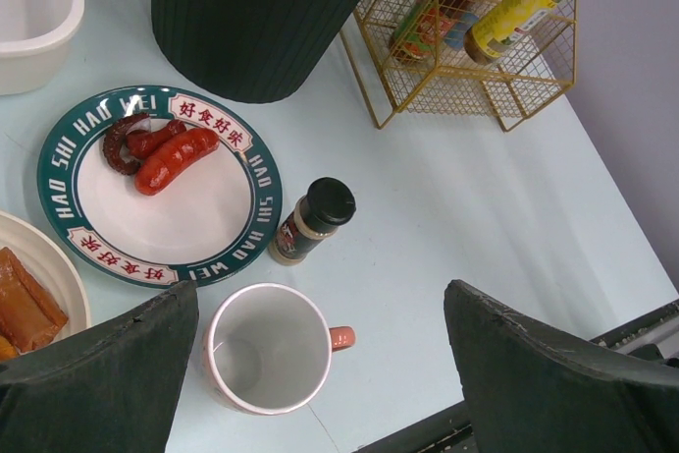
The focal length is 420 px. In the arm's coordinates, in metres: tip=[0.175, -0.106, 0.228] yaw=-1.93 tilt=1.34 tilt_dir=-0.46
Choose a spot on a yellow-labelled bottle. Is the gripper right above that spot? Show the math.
Yellow-labelled bottle: pixel (504, 25)
Where the gripper would land: (207, 374)
Offset right in the image: about 0.228 m
Offset up in the image: about 0.328 m
Image right, in the arm's axes = (cos(yaw), sin(yaw)) = (cos(-1.93), sin(-1.93)) = (-0.352, -0.936)
Image up, in the arm's axes = (-sin(yaw), cos(yaw)) = (0.936, -0.352)
Move = offset right * image right + offset up * image up = 0.228 * (-0.352, -0.936) + 0.328 * (0.936, -0.352) = (0.227, -0.329) m
New position = tip + move = (0.175, -0.106) + (0.227, -0.329) = (0.402, -0.435) m
Distance to move = sqrt(0.227^2 + (-0.329)^2) = 0.400 m
Lined up (within 0.02 m)? 0.400 >= 0.02, so no
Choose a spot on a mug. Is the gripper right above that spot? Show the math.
Mug: pixel (271, 343)
Where the gripper would land: (207, 374)
Offset right in the image: about 0.041 m
Offset up in the image: about 0.021 m
Image right, in the arm's axes = (cos(yaw), sin(yaw)) = (cos(-1.93), sin(-1.93)) = (-0.352, -0.936)
Image up, in the arm's axes = (-sin(yaw), cos(yaw)) = (0.936, -0.352)
Move = offset right * image right + offset up * image up = 0.041 * (-0.352, -0.936) + 0.021 * (0.936, -0.352) = (0.005, -0.046) m
New position = tip + move = (0.175, -0.106) + (0.005, -0.046) = (0.180, -0.152) m
Distance to move = sqrt(0.005^2 + (-0.046)^2) = 0.046 m
Lined up (within 0.02 m)? 0.046 >= 0.02, so no
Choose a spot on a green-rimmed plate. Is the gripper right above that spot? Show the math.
Green-rimmed plate: pixel (190, 233)
Where the gripper would land: (207, 374)
Offset right in the image: about -0.029 m
Offset up in the image: about 0.117 m
Image right, in the arm's axes = (cos(yaw), sin(yaw)) = (cos(-1.93), sin(-1.93)) = (-0.352, -0.936)
Image up, in the arm's axes = (-sin(yaw), cos(yaw)) = (0.936, -0.352)
Move = offset right * image right + offset up * image up = -0.029 * (-0.352, -0.936) + 0.117 * (0.936, -0.352) = (0.120, -0.014) m
New position = tip + move = (0.175, -0.106) + (0.120, -0.014) = (0.295, -0.120) m
Distance to move = sqrt(0.120^2 + (-0.014)^2) = 0.121 m
Lined up (within 0.02 m)? 0.121 >= 0.02, so no
